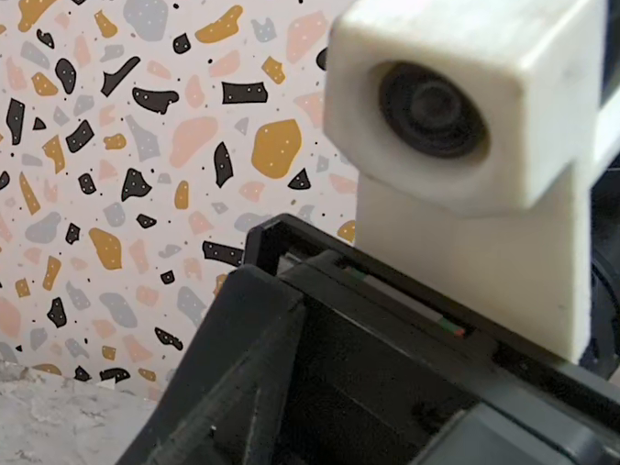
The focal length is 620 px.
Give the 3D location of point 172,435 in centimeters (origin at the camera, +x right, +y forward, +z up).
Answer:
(-2.9, 13.1, -4.1)

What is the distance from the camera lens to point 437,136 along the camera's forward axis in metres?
0.114

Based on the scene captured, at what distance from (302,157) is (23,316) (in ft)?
1.493

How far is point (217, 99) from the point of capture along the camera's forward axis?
0.748 metres

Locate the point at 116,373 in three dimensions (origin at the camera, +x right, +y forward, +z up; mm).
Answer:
(-269, 836, -190)

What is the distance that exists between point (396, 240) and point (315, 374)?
0.118 feet

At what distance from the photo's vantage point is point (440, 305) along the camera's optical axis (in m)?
0.162

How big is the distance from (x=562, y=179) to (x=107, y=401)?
0.706 m

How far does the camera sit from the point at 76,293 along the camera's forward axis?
0.818m

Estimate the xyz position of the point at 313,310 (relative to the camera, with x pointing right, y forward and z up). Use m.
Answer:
(-0.001, 0.156, -0.018)

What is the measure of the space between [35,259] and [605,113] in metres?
0.816

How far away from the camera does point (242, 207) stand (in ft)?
2.529

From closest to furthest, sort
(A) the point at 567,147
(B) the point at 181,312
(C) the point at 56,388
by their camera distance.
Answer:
(A) the point at 567,147 < (C) the point at 56,388 < (B) the point at 181,312

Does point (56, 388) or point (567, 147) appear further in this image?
point (56, 388)

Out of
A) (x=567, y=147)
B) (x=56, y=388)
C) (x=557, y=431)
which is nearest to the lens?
(x=567, y=147)

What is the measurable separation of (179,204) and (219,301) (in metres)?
0.639

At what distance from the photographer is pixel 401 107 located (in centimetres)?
11.4

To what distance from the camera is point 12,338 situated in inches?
33.43

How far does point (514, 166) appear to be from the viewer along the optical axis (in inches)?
4.12

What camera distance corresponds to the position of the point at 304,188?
29.92 inches

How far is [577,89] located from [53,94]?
76.7 centimetres

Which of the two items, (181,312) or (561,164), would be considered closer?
(561,164)

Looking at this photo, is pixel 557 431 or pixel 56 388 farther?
pixel 56 388
